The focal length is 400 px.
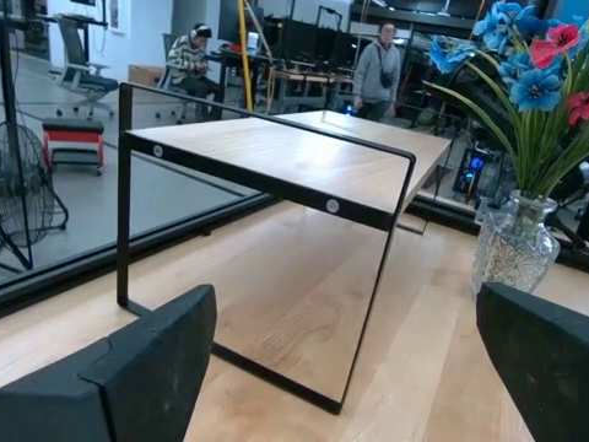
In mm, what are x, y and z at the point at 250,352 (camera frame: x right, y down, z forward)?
(-34, 104, 312)

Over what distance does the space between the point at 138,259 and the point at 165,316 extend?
35.2 centimetres

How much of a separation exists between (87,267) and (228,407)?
193 millimetres

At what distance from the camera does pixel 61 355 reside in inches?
11.04

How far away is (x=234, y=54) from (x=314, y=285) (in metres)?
3.802

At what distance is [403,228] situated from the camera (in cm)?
60.9

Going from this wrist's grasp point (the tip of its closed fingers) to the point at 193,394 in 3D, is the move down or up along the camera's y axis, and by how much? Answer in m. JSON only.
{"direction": "down", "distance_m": 0.020}

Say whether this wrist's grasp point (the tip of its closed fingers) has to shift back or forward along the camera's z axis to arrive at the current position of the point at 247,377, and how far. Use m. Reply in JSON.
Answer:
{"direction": "forward", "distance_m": 0.180}

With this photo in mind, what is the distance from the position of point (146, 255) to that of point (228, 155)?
200 mm

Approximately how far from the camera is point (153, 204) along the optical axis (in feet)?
7.928

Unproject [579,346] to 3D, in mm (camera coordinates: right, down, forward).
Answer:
(51, 22, 68)

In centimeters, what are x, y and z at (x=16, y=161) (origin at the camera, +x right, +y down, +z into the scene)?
(-116.9, -25.0, 169.1)

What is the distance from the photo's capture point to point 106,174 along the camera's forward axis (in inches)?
110.52

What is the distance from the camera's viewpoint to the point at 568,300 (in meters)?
0.487

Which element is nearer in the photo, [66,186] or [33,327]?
[33,327]

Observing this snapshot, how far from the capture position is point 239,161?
26.4 centimetres

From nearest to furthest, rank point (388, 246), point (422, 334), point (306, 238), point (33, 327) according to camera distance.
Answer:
point (388, 246), point (33, 327), point (422, 334), point (306, 238)

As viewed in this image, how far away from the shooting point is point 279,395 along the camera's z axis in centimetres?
27.7

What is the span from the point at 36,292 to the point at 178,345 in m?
0.307

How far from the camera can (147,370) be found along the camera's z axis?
0.071 m

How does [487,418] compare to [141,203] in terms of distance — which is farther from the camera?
[141,203]

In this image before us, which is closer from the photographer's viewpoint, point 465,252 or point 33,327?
point 33,327

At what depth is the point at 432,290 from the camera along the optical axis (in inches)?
17.65

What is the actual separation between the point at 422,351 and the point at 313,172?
0.195 meters

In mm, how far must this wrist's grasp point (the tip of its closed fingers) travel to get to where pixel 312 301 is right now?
290

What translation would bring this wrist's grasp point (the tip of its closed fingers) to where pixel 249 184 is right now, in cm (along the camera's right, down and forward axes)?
(-4.1, -4.3, 14.3)

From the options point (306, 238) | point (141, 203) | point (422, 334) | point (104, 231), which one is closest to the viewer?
point (422, 334)
